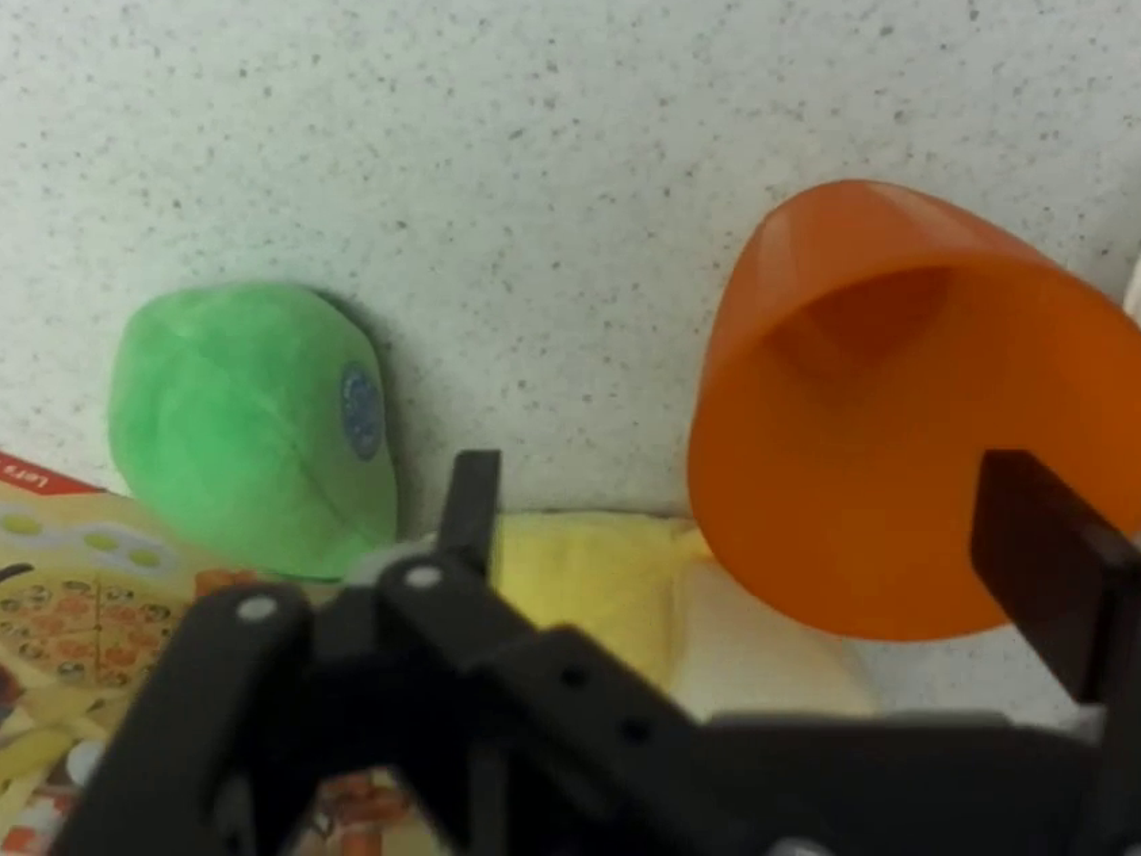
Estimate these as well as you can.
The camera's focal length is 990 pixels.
> Can the hand, opened 0.1 meters, get around the green soft toy @ x=247, y=379? Return JSON.
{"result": true}
> What distance separates the green soft toy @ x=247, y=379 from the camera, in meters? No need to be exact. Return JSON.
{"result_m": 0.21}
> Give me the direct distance from the green soft toy @ x=247, y=379 to the orange cup @ x=914, y=350. Use meters. No need to be exact. Return JSON.
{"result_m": 0.14}
